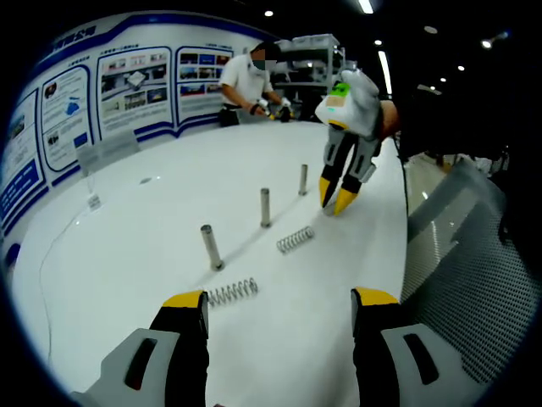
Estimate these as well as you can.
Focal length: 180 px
viewer distance to the spot at (253, 299) - 0.16 meters.
depth of the spot at (323, 347) - 0.12 meters.
the spot at (186, 107) distance from viewpoint - 1.93 meters.
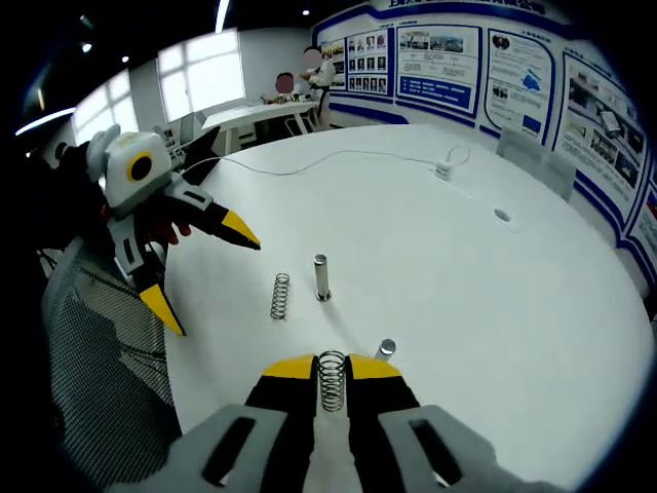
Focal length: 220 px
viewer distance to the spot at (455, 326) - 0.20 meters.
depth of the spot at (302, 305) - 0.23 meters.
the spot at (329, 296) distance from viewpoint - 0.23 meters.
